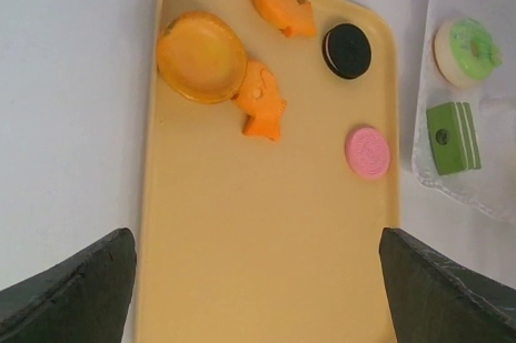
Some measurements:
Tapping the green block at pixel column 454, row 137 on its left side as the camera sees it: will that move the green block at pixel column 454, row 137 away from the black round at pixel column 346, row 50?
Yes

Does the black round at pixel column 346, row 50 sit sideways between the round orange tart and the image's left edge?
No

Would a small move of the gripper to the camera's left take it farther from the green donut?
Yes

Of the two ends of the x-interval covering the round orange tart and the green donut, which, right or left, is set by the round orange tart?
Left

To line up the gripper with the green block at pixel column 454, row 137, which way, right or left, should the green block at pixel column 454, row 137 be moved in the camera's view?
Left

